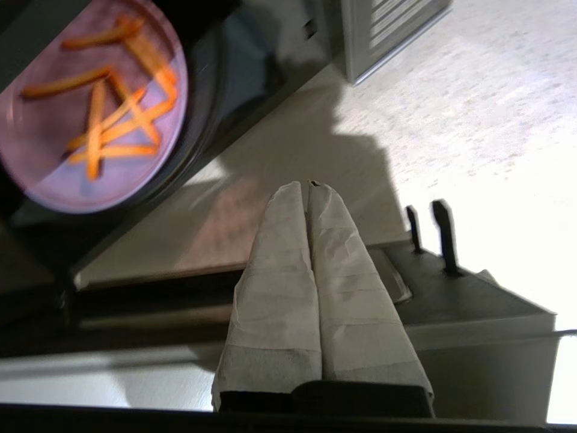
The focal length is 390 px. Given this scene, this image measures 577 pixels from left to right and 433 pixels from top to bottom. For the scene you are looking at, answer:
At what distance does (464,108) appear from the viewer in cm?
34.7

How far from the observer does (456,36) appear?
34.4cm

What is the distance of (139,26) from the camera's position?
13.23 inches

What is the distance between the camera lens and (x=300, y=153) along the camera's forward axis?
37.8cm

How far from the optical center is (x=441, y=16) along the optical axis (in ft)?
1.131

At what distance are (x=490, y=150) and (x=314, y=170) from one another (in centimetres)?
15.4

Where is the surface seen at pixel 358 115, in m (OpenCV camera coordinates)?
(0.064, -0.094, 0.365)

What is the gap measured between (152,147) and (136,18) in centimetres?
11.3

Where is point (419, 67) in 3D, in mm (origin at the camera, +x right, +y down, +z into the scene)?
(116, -133, 352)

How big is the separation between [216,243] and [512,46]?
0.322m

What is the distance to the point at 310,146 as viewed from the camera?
14.80 inches

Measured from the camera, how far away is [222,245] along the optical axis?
1.308ft

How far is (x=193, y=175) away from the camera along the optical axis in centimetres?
39.9

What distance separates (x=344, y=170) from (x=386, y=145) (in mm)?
43

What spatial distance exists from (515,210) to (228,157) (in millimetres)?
269

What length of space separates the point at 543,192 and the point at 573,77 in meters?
0.096

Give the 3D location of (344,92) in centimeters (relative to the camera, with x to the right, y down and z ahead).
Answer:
(5.1, -11.6, 36.7)

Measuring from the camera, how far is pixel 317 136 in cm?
37.4
